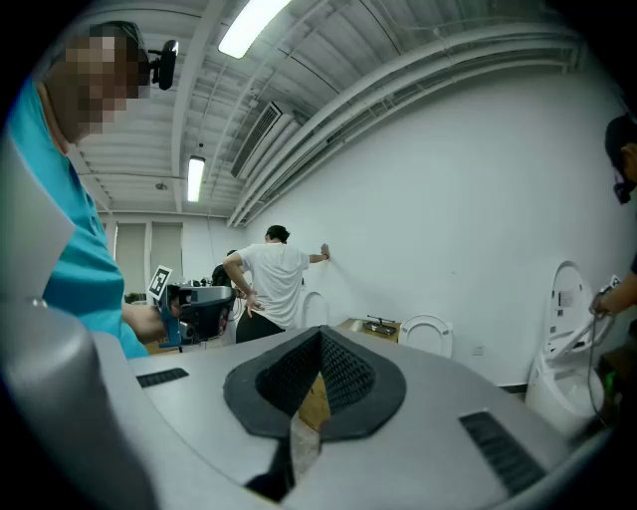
So which is further, the point at [317, 201] or the point at [380, 329]?
point at [317, 201]
So which is further, the point at [298, 165] or the point at [440, 298]?
point at [298, 165]
So which is further, the point at [452, 242] or the point at [209, 176]?
point at [209, 176]
How far apart, point to point, are the point at [452, 242] and the point at [209, 176]? Give it in cm. Just the number.
290
How far does the camera sit from the point at [312, 207]? Give it in cm. Just the number.
191
How far is the point at [440, 298] to the point at [380, 329]? Give it in cm. Just the number.
53
How far is it from the point at [317, 201] over to the point at [312, 207]? Give it in cm. Just the number.
11
